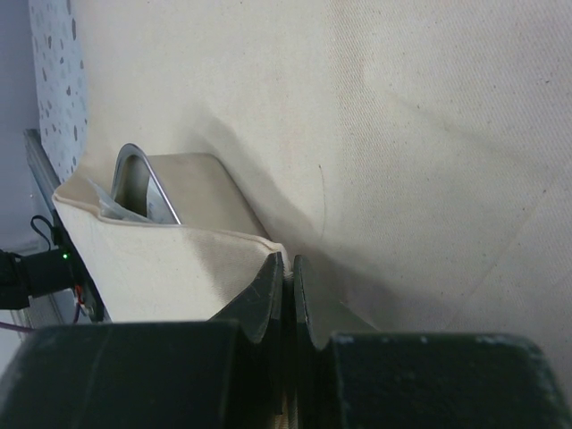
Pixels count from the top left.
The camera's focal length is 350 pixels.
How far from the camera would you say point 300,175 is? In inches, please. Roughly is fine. ~6 in
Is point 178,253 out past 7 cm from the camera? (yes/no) yes
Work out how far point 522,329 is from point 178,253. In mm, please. ~126 mm
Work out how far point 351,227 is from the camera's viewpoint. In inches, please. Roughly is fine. ~5 in
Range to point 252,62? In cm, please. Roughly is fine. ~16 cm
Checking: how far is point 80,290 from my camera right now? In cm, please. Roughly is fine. ~53 cm
